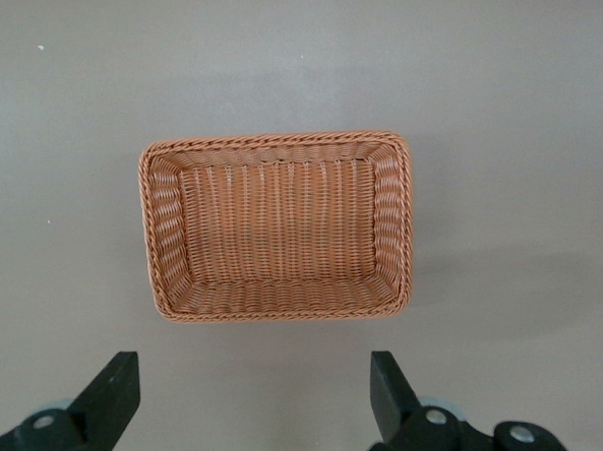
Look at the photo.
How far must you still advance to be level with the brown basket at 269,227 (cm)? 40
